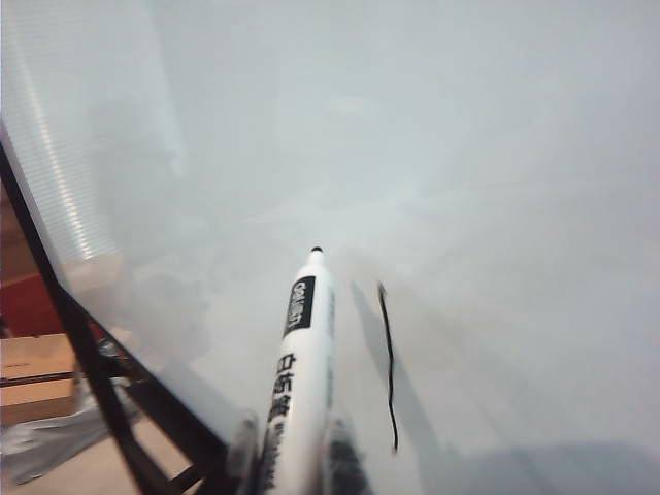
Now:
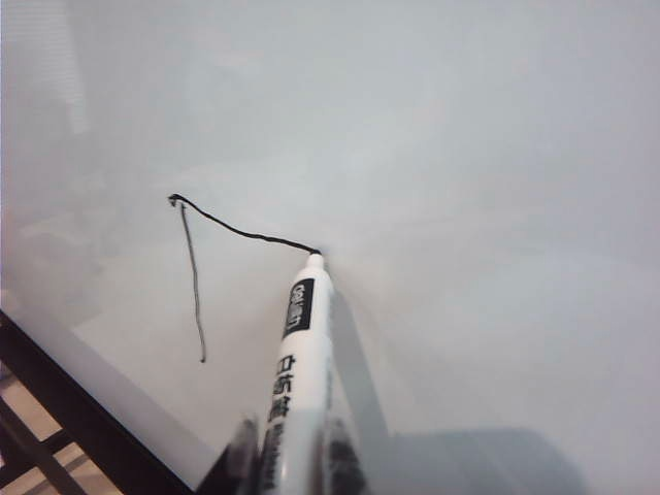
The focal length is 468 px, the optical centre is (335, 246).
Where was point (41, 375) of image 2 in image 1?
[192, 437]
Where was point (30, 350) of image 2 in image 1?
[178, 408]
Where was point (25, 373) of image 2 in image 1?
[176, 435]
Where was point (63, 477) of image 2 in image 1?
out of view
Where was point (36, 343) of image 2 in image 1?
[184, 403]
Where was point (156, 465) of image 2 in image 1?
out of view
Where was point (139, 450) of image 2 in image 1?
out of view
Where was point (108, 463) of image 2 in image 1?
out of view
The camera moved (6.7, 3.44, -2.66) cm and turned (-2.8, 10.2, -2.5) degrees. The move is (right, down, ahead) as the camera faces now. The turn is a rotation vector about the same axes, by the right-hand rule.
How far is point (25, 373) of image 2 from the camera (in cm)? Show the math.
In image 1: (176, 435)
Lens distortion: small
Corrected for the turn = (176, 435) rotated by (2.8, -10.2, 2.5) degrees = (72, 414)
Disparity in x = 72 - 25 = 47 px
Pixels from centre = 72 - 335 = -263 px
Depth = (focal length × move right - pixels from centre × move ahead) / disparity = (468 × 6.7 - (-263) × (-2.66)) / 47 = (3135.6 - 699.58) / 47 = 2436.02 / 47 = 51.8 cm
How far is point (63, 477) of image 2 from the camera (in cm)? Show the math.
In image 1: out of view, so can't triangulate
Depth by eye ≈ 82.6 cm
